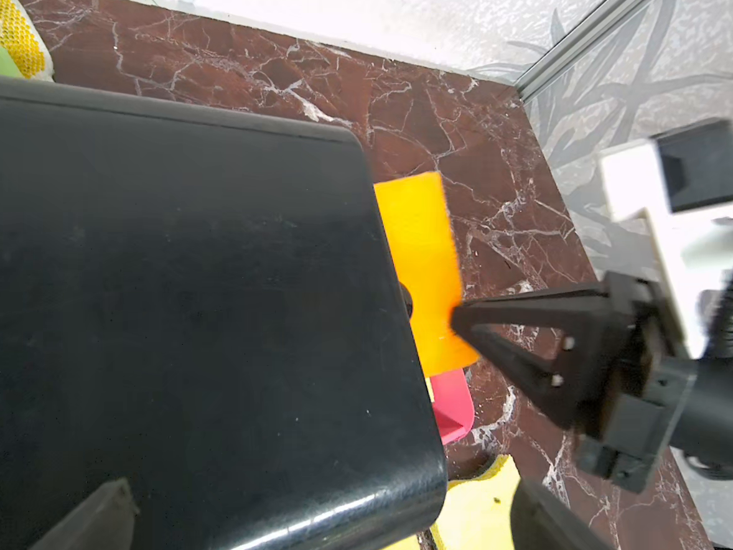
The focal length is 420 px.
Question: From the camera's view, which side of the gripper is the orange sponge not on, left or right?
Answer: left

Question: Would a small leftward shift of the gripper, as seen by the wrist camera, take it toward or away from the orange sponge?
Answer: away from

